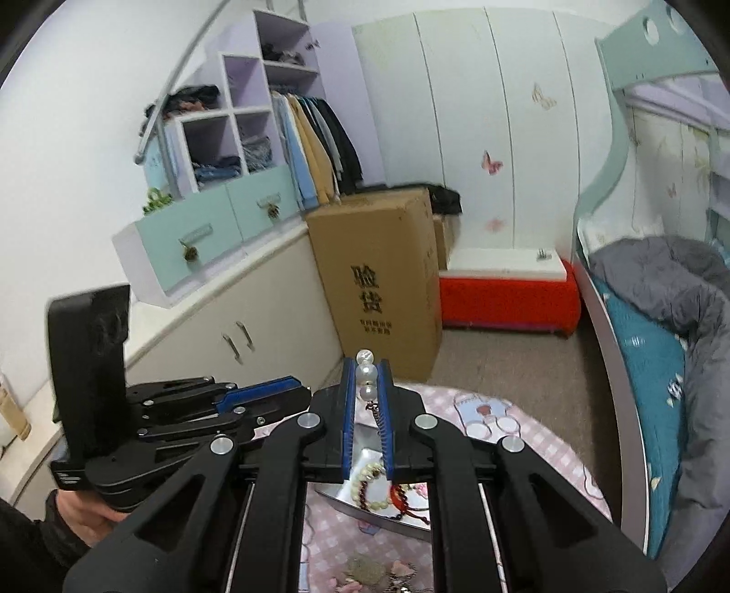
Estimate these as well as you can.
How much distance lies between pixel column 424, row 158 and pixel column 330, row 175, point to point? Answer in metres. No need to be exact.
I'd say 0.57 metres.
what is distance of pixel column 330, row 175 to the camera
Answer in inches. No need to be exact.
About 49 inches.
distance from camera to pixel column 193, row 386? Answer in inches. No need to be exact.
Around 7 inches.
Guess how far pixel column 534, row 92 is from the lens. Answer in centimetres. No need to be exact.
Somewhere near 96 centimetres.
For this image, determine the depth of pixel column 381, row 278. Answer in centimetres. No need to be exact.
110 centimetres.
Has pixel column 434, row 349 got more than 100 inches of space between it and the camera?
No.
